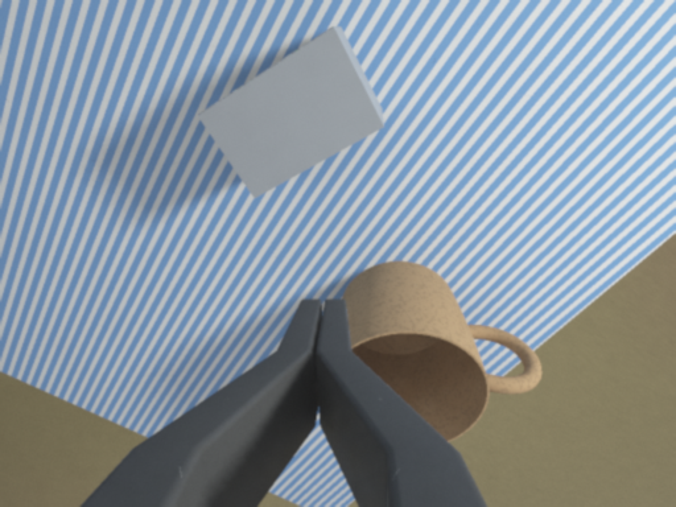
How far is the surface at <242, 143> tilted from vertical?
90°.
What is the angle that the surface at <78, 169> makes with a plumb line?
90°.
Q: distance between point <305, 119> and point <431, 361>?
0.199m.
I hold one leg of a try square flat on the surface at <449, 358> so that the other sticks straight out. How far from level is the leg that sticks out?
5°.
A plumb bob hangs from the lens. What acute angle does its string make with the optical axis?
29°.
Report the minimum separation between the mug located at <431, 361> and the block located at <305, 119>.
0.087m.
